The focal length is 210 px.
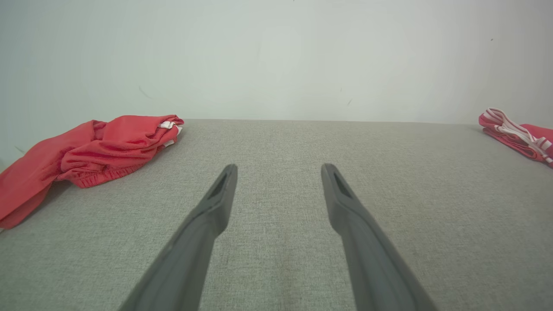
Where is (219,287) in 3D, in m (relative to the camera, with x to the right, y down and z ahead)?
(-0.047, 0.103, 0.174)

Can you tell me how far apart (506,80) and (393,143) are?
607mm

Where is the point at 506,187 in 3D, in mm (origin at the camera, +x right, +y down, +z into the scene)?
(325, 31, 278)

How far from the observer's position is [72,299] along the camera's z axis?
6.36 inches

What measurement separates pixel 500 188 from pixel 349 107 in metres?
0.423

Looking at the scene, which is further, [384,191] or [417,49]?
[417,49]

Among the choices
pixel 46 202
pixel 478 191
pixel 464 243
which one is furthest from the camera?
pixel 478 191

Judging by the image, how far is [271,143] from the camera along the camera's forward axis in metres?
0.355

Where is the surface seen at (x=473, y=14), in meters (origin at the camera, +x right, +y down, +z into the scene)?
(0.528, -0.402, 0.517)

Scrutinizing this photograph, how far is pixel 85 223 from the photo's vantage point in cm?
21.7

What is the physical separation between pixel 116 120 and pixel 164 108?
1.022 ft

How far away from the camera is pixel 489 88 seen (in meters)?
0.619

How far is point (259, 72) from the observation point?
1.869ft

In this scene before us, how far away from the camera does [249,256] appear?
0.638ft

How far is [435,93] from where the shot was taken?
621 mm

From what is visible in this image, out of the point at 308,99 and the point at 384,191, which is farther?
the point at 308,99

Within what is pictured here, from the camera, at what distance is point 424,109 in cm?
64.5

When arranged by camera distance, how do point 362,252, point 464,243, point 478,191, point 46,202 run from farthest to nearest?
point 478,191, point 46,202, point 464,243, point 362,252

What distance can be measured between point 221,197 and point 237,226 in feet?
0.471

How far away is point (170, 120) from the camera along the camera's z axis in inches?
13.88

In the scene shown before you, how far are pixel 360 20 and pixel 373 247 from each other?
2.059 feet

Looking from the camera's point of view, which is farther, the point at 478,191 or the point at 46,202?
the point at 478,191

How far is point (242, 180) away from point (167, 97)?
0.463 meters
